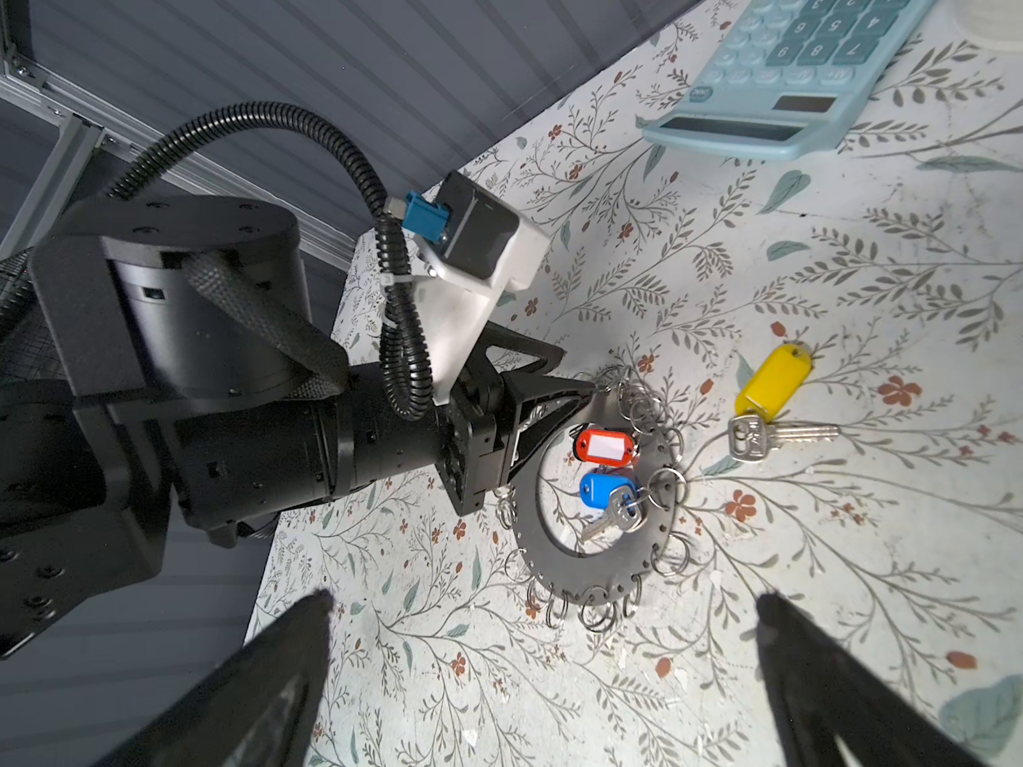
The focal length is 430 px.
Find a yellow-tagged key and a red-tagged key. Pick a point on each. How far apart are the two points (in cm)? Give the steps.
Yellow-tagged key: at (785, 369), depth ~ 23.6 cm
Red-tagged key: at (606, 449), depth ~ 28.3 cm
Offset across the image ~ 10.4 cm
Depth offset = 28.3 - 23.6 = 4.7 cm
Distance = sqrt(offset across the image**2 + depth offset**2) = sqrt(10.4**2 + 4.7**2) = 11.4 cm
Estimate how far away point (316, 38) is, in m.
0.48
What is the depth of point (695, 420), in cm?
26.7
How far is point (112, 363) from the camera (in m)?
0.14
